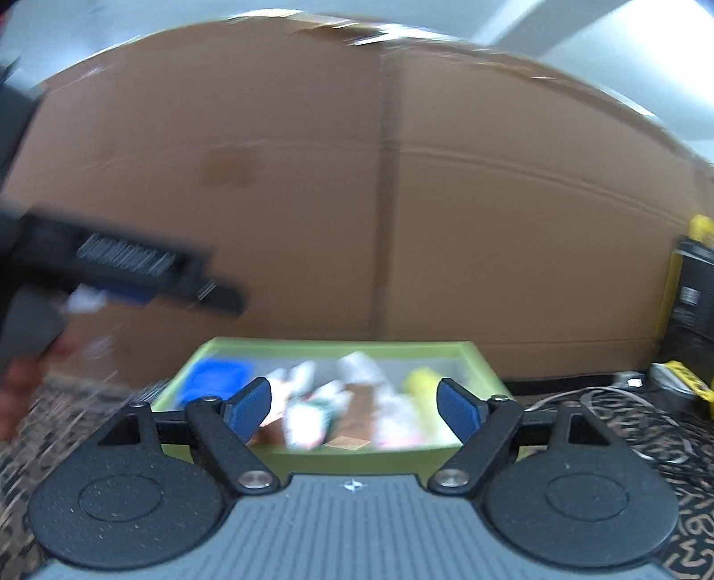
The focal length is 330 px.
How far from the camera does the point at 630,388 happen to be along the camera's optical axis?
373 mm

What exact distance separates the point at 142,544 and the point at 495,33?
1858 mm

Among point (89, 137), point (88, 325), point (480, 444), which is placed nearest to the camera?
point (480, 444)

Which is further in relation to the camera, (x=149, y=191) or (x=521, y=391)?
(x=521, y=391)

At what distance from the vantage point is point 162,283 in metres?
0.103

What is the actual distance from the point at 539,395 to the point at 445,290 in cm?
21.5

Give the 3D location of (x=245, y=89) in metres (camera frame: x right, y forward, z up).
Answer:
(-0.119, 0.299, 0.235)

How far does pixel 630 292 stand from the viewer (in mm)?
395

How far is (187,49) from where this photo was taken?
0.893 feet

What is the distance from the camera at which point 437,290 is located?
0.379 metres

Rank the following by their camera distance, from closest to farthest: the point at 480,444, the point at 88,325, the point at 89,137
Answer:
the point at 480,444
the point at 89,137
the point at 88,325

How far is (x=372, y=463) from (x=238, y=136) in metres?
0.336

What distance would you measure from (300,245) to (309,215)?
34 mm

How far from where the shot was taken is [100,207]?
0.314 metres

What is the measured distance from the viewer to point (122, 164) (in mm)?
304

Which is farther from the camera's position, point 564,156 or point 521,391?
point 521,391

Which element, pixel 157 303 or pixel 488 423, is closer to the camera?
pixel 488 423

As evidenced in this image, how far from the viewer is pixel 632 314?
1.330 ft

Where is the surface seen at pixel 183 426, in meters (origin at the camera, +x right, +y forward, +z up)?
(-0.047, 0.079, -0.034)

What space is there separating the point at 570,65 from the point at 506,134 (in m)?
1.409

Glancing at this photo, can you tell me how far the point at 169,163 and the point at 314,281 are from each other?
21.9cm

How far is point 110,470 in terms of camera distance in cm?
4.7

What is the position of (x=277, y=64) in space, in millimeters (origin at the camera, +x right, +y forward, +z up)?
(-84, 294, 265)
